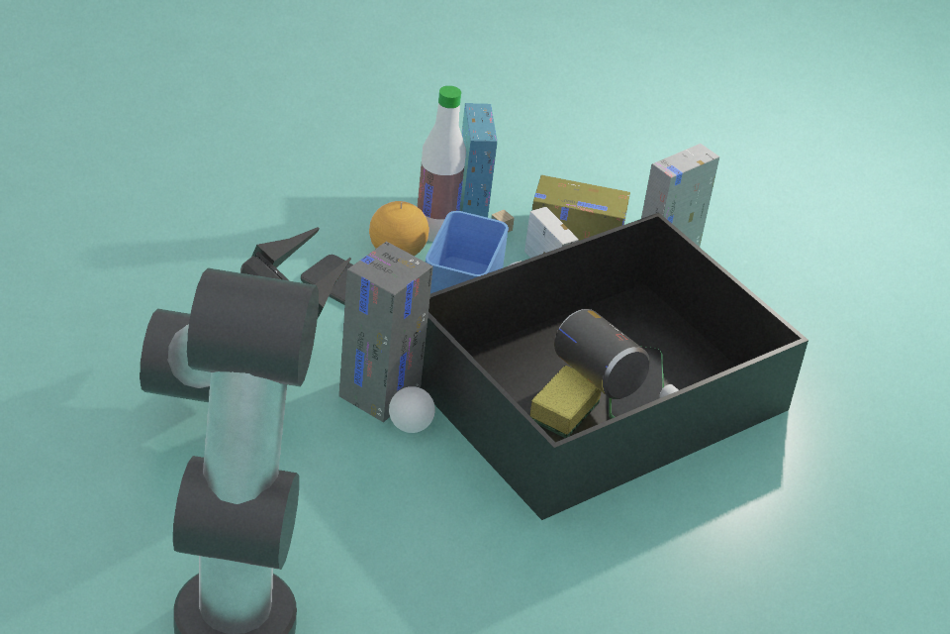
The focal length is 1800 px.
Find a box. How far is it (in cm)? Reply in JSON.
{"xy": [478, 158], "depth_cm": 247.1}
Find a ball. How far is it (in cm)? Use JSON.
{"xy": [412, 409], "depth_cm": 219.7}
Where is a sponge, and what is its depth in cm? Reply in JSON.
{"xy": [564, 402], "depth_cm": 224.8}
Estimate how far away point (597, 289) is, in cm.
244.9
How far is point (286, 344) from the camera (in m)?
1.724
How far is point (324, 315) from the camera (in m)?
2.392
